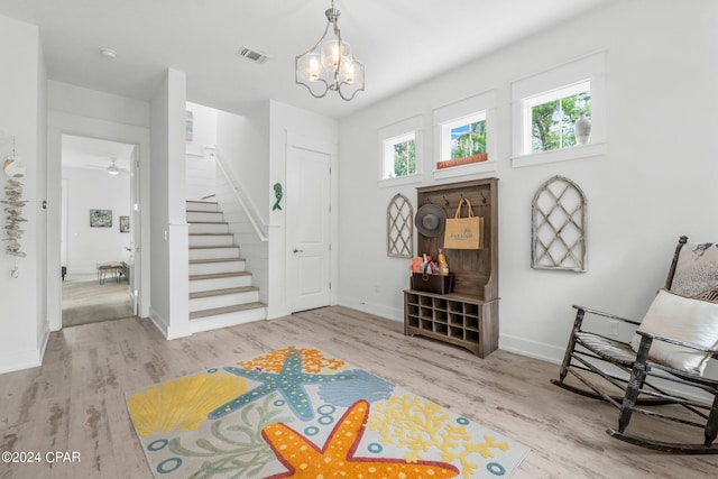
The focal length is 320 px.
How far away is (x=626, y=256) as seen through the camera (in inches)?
97.5

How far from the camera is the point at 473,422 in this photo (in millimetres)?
1957

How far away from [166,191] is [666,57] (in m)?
4.50

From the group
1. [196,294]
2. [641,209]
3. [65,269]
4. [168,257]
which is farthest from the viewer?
[65,269]

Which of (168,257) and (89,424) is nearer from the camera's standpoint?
(89,424)

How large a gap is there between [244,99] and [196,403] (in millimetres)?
3661

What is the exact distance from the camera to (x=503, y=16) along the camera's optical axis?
2.66 m

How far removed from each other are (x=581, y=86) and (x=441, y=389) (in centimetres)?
275

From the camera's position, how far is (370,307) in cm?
455

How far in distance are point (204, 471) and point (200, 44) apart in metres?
3.37

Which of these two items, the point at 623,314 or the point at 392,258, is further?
the point at 392,258

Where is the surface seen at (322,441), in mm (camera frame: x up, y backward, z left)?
(-1104, -1771, 199)

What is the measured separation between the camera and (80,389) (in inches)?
92.5

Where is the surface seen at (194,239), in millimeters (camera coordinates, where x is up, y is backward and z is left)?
(0, -4887, 2479)

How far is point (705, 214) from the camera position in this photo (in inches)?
85.0

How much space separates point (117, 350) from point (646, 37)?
17.0 ft

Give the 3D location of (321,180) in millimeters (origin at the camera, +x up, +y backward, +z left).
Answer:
(897, -4887, 567)

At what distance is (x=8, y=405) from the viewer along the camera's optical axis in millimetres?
2125

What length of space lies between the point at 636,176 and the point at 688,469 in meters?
1.87

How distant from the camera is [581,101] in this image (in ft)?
9.23

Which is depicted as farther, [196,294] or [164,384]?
[196,294]

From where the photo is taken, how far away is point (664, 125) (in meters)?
2.31

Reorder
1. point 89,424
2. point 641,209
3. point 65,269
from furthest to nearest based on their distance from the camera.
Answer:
1. point 65,269
2. point 641,209
3. point 89,424
